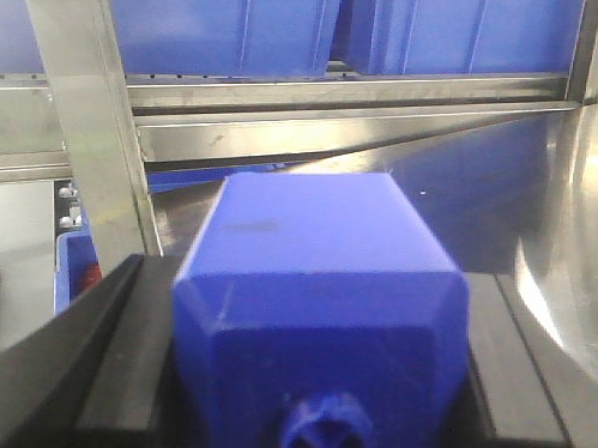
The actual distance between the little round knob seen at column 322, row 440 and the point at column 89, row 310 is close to 4.0 cm.
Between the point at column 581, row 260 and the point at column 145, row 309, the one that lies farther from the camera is the point at column 581, row 260.
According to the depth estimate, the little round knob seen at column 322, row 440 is 7.9 cm from the camera.
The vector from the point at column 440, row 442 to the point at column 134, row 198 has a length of 53.8 cm.
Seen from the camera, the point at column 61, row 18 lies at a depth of 48.4 cm.
